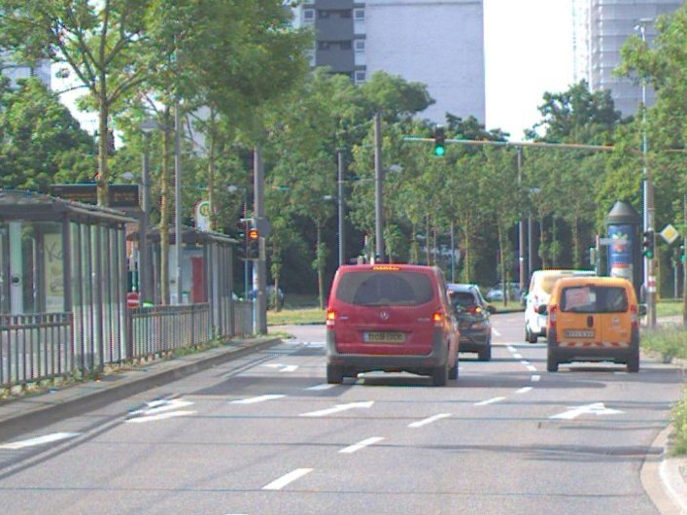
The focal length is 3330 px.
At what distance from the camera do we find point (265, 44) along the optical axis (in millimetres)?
55550

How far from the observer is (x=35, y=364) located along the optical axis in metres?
39.5

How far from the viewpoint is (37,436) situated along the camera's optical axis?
31.6 metres

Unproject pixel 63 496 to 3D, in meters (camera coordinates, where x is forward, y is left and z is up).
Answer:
(23.34, 1.96, -1.66)

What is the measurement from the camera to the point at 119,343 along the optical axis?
49.2 metres

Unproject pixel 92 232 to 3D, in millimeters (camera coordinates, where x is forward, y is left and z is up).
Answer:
(54842, 4126, 404)

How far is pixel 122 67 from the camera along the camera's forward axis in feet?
227

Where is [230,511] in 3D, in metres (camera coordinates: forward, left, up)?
(22.02, 0.75, -1.67)

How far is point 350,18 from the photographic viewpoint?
58735 millimetres

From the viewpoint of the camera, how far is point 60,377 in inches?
1643

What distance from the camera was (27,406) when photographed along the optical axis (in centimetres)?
3545

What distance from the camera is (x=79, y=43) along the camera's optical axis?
195 ft
